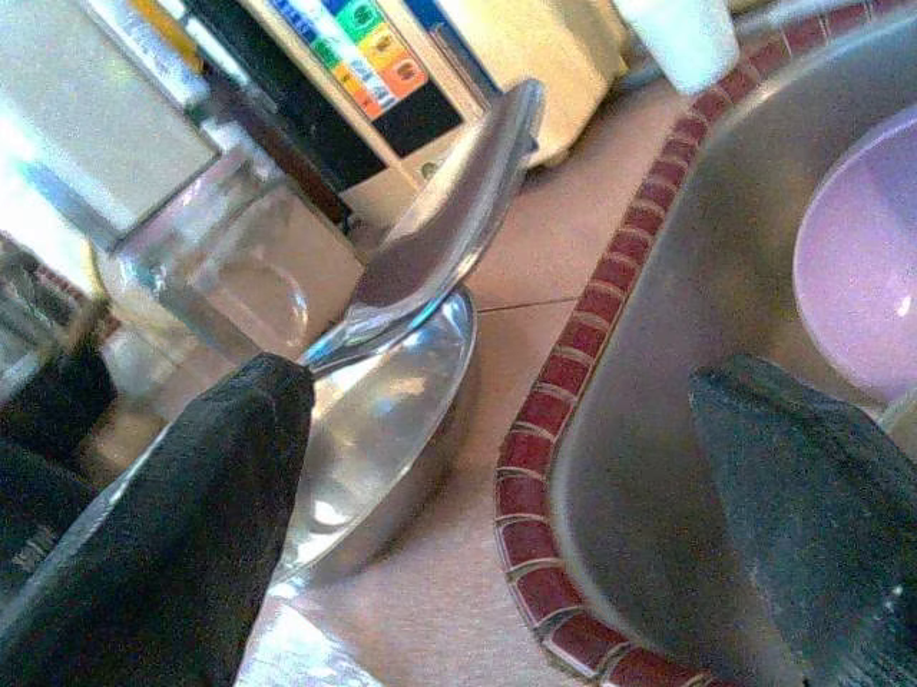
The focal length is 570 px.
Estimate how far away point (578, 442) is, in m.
0.226
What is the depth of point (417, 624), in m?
0.190
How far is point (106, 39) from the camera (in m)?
0.371
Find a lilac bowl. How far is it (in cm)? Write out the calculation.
Position in the image: (854, 261)
Endpoints: (855, 145), (855, 384)
Apparent size = 384 − 145 = 239 px
Real size ≈ 12.0 cm
Distance from the camera = focal length × real size / apparent size = 570 × 12.0 / 239 = 28.6 cm
